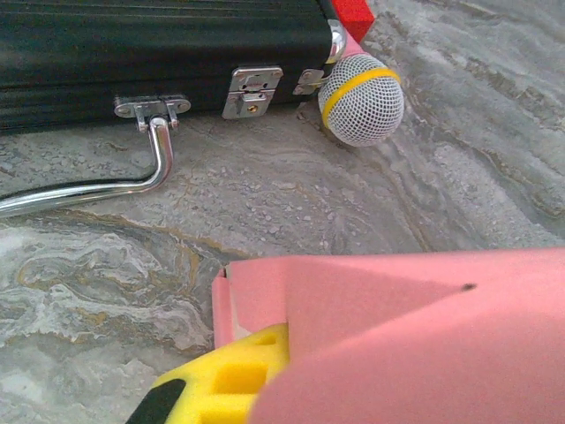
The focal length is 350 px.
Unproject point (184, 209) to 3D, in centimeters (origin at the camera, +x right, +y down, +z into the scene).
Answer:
(-5.6, -0.1, 18.8)

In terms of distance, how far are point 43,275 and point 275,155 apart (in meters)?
0.137

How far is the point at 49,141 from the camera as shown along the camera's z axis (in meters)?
0.176

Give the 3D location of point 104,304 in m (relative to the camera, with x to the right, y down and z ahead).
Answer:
(-0.085, 0.043, 0.160)

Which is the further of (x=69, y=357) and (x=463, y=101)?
(x=463, y=101)

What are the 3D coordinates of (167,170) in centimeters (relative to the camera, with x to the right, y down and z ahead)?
(-6.1, -2.2, 17.7)

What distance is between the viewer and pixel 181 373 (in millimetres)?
65

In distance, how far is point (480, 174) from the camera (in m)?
0.274

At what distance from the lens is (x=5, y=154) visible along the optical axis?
0.168 metres

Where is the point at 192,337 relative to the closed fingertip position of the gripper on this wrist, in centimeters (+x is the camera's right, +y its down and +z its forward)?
(-4.7, 2.6, 7.5)

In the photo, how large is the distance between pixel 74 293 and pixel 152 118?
0.089 meters

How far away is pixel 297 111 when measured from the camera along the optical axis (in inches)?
9.25

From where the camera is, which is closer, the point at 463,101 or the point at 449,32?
the point at 463,101

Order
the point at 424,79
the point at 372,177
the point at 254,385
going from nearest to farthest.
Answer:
the point at 254,385 < the point at 372,177 < the point at 424,79

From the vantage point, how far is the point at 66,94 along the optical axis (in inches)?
5.68

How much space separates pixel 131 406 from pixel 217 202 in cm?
10.5

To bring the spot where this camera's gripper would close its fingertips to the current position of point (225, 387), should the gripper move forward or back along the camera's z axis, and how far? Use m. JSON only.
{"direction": "back", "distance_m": 0.021}

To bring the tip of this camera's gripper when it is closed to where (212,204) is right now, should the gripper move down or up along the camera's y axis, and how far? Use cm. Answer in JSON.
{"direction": "up", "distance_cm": 4.0}

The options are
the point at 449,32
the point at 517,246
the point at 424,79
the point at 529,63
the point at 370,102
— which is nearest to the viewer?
the point at 370,102

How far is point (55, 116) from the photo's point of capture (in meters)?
0.155

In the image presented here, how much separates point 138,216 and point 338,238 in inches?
4.50

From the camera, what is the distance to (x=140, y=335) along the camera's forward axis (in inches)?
6.33

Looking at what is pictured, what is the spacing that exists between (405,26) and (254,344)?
323 millimetres

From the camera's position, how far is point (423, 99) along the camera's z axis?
0.923ft

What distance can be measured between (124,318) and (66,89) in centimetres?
10.4

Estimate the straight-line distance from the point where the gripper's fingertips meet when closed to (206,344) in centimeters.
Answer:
9.1
